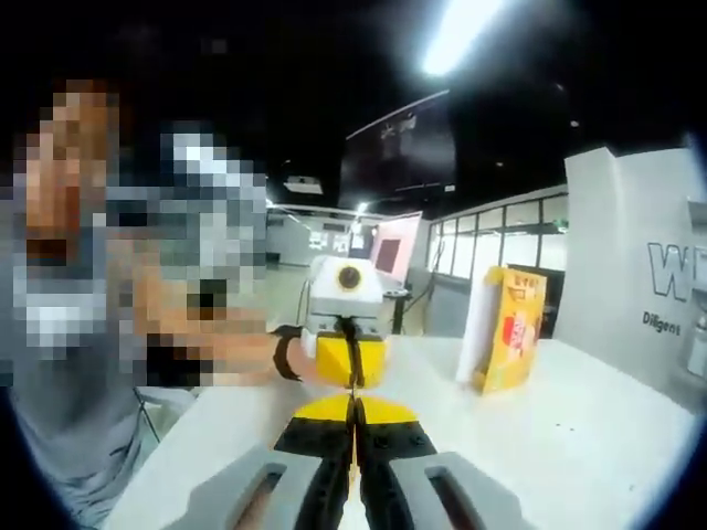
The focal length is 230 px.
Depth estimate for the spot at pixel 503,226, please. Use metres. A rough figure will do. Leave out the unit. 3.82
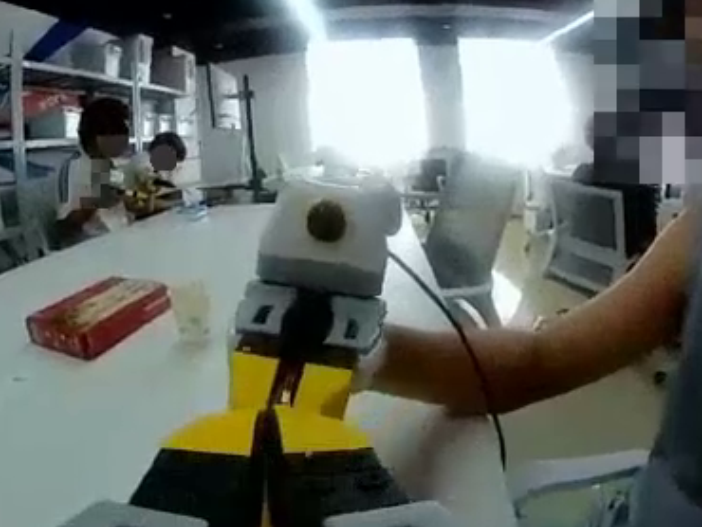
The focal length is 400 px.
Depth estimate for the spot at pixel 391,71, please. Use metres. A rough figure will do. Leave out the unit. 4.57
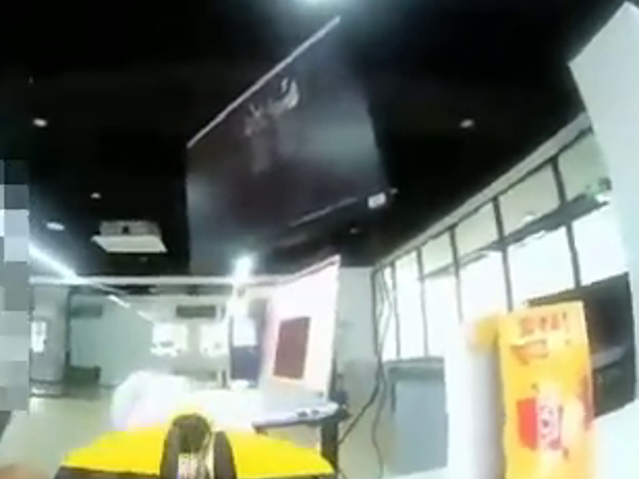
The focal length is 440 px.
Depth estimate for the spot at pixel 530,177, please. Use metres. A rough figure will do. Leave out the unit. 3.87
